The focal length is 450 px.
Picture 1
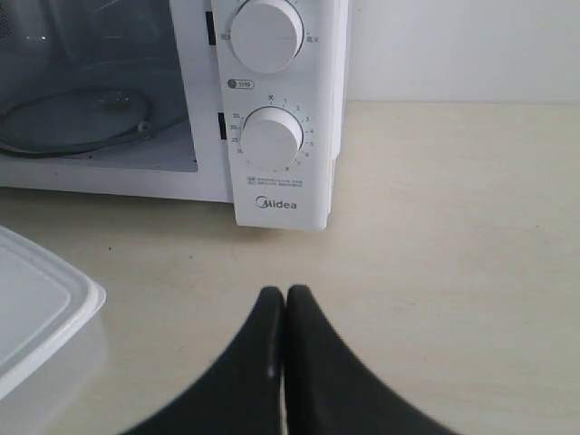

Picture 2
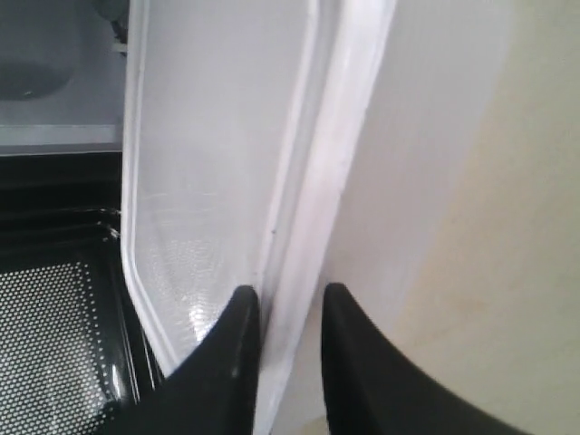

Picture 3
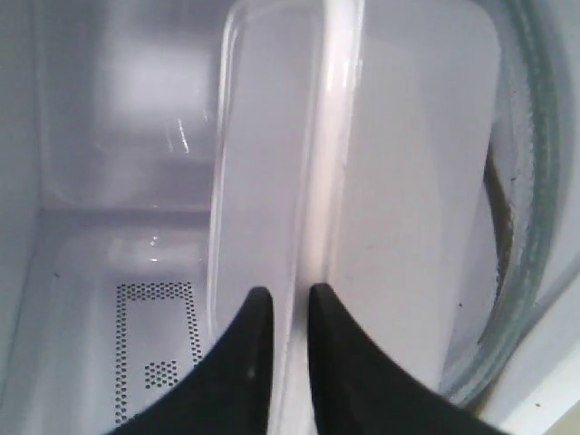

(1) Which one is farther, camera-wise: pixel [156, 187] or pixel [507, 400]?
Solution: pixel [156, 187]
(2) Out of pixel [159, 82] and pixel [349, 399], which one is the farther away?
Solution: pixel [159, 82]
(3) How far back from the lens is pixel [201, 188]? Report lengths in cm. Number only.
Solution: 39.2
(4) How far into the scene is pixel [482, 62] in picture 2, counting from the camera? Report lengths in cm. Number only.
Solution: 12.9
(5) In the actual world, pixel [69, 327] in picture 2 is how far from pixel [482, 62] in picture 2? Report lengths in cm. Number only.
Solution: 23.5
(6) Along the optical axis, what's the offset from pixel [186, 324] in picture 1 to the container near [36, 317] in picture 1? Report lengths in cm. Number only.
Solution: -5.7
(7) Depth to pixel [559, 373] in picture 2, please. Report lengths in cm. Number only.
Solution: 11.6
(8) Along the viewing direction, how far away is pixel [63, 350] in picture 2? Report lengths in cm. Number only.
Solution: 24.0
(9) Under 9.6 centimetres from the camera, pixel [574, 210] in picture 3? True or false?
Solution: false
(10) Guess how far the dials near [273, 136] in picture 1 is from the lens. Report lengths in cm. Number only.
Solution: 31.9
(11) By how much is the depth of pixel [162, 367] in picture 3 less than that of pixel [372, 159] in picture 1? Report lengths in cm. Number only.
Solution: 22.2
